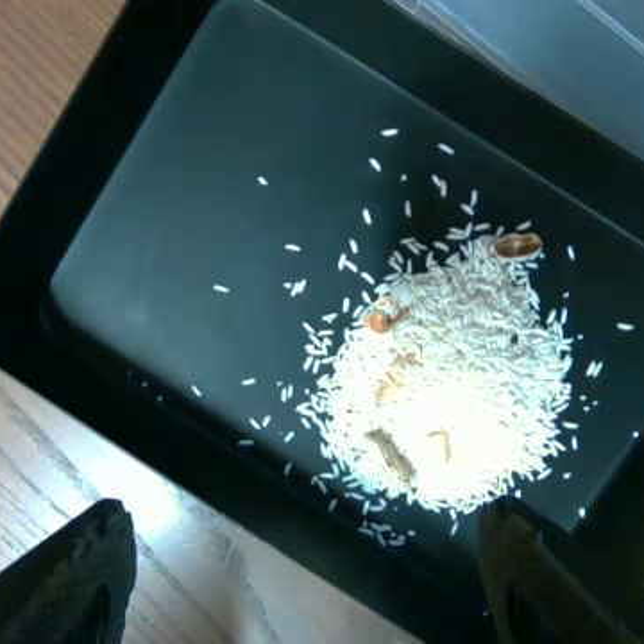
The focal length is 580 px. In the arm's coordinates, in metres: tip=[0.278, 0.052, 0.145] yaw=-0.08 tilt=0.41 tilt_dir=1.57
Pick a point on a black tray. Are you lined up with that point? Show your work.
Black tray: pixel (95, 315)
Going straight down, the gripper lands at: (310, 385)
Gap right in the image ≈ -0.095 m
Gap up in the image ≈ 0.029 m
Image right, in the arm's axes = (cos(yaw), sin(yaw)) = (cos(-0.08), sin(-0.08)) = (0.997, -0.080)
Image up, in the arm's axes = (-sin(yaw), cos(yaw)) = (0.080, 0.997)
Move = gap right · image right + gap up · image up = -0.095 · (0.997, -0.080) + 0.029 · (0.080, 0.997) = (-0.092, 0.037) m
New position = tip + move = (0.278, 0.052) + (-0.092, 0.037) = (0.186, 0.089) m
Length of the move = √((-0.092)² + 0.037²) = 0.099 m
Lined up (within 0.02 m)? 0.099 ≥ 0.02, so no
